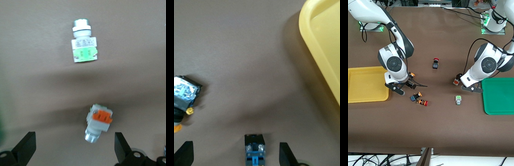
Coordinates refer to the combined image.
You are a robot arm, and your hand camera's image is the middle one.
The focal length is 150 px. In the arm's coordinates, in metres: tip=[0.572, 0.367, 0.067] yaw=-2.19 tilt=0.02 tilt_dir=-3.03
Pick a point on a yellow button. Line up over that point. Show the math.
Yellow button: pixel (254, 161)
Where the gripper would land: (239, 123)
Offset right in the image ≈ 0.021 m
Offset up in the image ≈ -0.047 m
Image right, in the arm's axes = (cos(yaw), sin(yaw)) = (cos(-2.19), sin(-2.19)) = (-0.580, -0.814)
Image up, in the arm's axes = (-sin(yaw), cos(yaw)) = (0.814, -0.580)
Move = offset right · image right + offset up · image up = 0.021 · (-0.580, -0.814) + (-0.047) · (0.814, -0.580) = (-0.050, 0.010) m
Goal = tip + move = (0.572, 0.367) + (-0.050, 0.010) = (0.522, 0.377) m
Length of the move = √((-0.050)² + 0.010²) = 0.051 m
Lined up before the move (within 0.02 m)? 0.051 ≥ 0.02, so no
